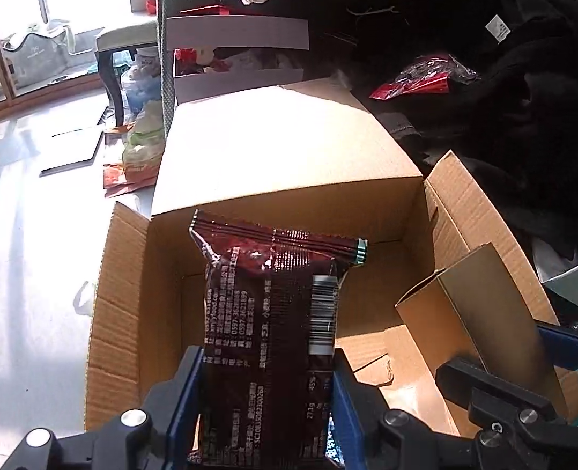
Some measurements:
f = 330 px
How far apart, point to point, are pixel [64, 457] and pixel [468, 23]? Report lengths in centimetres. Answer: 50 cm
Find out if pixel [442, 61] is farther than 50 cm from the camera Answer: No
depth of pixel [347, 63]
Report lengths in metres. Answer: 0.49 m
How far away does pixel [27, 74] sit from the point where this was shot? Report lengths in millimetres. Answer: 1494 mm
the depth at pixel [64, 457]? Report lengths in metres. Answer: 0.05 m
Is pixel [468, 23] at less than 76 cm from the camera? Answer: Yes
